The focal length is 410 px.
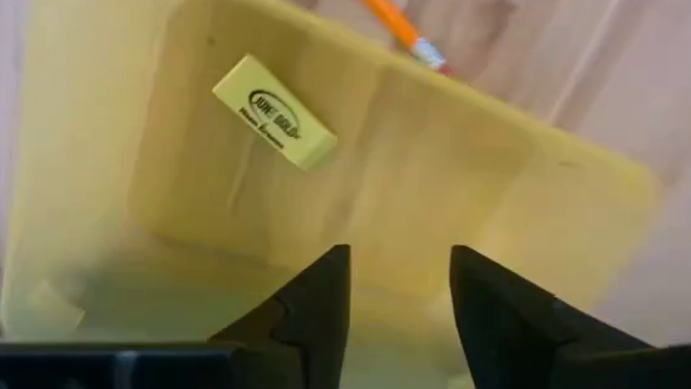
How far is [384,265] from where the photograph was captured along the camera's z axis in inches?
8.53

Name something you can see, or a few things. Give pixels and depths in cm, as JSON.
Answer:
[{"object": "yellow bin", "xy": [79, 255], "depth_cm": 19.1}]

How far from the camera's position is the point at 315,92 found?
6.78 inches

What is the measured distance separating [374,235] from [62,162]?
14.0 centimetres

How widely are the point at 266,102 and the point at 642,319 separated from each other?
0.29m

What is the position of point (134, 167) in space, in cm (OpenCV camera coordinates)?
(-8.9, -1.1, 17.8)

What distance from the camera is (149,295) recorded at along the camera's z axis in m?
0.20

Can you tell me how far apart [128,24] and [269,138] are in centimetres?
6.5

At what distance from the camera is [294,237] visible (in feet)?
0.66

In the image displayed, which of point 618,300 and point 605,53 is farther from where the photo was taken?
point 618,300

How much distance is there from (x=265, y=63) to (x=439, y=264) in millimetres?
136

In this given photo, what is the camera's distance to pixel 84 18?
15.2 cm

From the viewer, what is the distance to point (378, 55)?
168 mm

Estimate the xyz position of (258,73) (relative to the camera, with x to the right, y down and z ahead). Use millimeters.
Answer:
(-33, -46, 158)

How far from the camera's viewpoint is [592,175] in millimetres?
209

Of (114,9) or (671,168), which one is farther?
(671,168)

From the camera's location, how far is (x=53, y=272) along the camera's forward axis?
187 millimetres

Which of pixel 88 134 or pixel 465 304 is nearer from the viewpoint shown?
pixel 465 304
